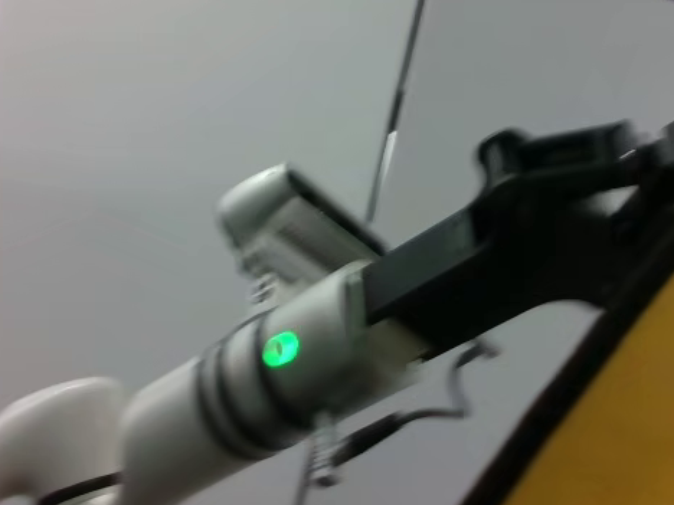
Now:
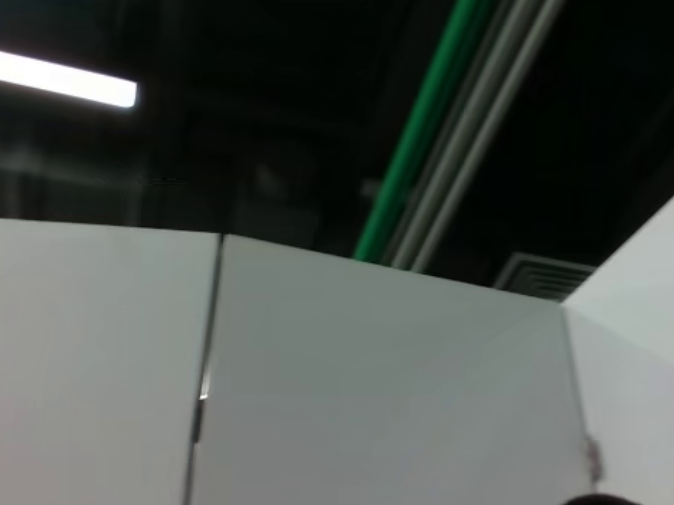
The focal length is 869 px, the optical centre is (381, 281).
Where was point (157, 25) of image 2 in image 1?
out of view
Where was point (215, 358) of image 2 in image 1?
[418, 53]
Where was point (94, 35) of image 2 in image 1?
out of view
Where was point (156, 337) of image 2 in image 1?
[364, 23]
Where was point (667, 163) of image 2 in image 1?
out of view
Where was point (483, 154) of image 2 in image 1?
out of view
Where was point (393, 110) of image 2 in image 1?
out of view
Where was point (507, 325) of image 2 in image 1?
out of view
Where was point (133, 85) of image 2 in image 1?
out of view
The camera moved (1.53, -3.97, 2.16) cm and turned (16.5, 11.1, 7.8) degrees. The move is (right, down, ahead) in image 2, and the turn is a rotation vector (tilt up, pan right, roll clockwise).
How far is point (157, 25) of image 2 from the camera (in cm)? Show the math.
In image 1: out of view, so can't triangulate
Depth ≈ 246.6 cm
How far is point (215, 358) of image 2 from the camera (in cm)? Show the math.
In image 1: (418, 53)
Lens distortion: small
Without the rotation = (418, 53) rotated by (-16.5, -11.1, -7.8) degrees = (236, 316)
Parallax in y = 316 - 358 = -42 px
Pixels from centre = 316 - 281 = 35 px
Depth = (focal length · move down - pixels from centre · move ahead) / parallax = (869 · (-3.97) - 35 · 2.16) / (-42) = (-3449.93 - 75.6) / (-42) = -3525.53 / (-42) = 83.9 cm
